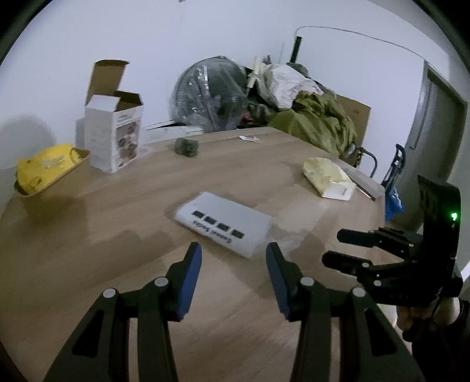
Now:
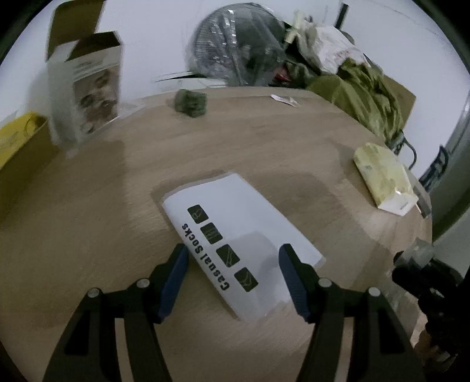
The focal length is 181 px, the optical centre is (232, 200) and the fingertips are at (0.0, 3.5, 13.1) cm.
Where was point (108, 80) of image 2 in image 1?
[134, 129]
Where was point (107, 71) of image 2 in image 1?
[135, 123]
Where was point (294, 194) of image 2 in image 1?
[259, 195]
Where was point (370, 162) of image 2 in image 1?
[313, 169]
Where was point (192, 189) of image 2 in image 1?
[193, 202]
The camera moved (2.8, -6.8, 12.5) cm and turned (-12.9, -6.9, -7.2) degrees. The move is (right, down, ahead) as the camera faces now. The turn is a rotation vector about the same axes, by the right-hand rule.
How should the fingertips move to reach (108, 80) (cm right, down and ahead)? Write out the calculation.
Same point in image 1: (134, 129)
Lens distortion: too large to triangulate
Estimated depth ≈ 15.9 cm
Right of the camera ≈ -16.7 cm
Down from the camera ≈ -16.2 cm
Offset = (right, down, depth) − fingertips = (-16.7, -16.2, 15.9) − (0.0, 3.5, 13.1) = (-16.7, -19.7, 2.8) cm
Between the fingers? no
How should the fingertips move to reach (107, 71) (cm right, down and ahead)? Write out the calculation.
Same point in image 1: (135, 123)
Lens distortion: too large to triangulate
Estimated depth ≈ 14.8 cm
Right of the camera ≈ -16.4 cm
Down from the camera ≈ -16.9 cm
Offset = (right, down, depth) − fingertips = (-16.4, -16.9, 14.8) − (0.0, 3.5, 13.1) = (-16.4, -20.4, 1.7) cm
Between the fingers? no
